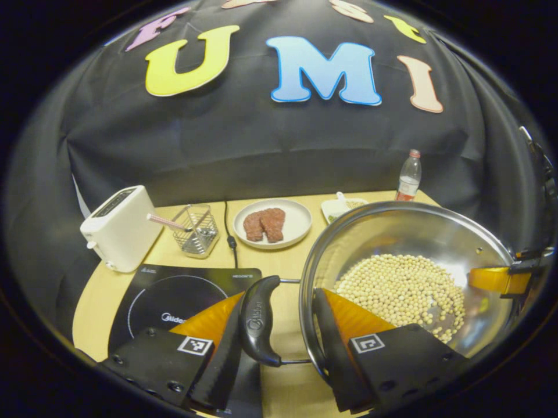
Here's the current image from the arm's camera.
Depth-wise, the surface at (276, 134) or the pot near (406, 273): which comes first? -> pot near (406, 273)
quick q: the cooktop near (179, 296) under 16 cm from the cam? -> No.
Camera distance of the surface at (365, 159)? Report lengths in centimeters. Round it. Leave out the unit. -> 59
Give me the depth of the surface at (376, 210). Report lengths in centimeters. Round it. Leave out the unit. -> 20
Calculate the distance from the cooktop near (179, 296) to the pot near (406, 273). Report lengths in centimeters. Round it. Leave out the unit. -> 37
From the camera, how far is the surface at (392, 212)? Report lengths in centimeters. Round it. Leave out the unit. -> 20
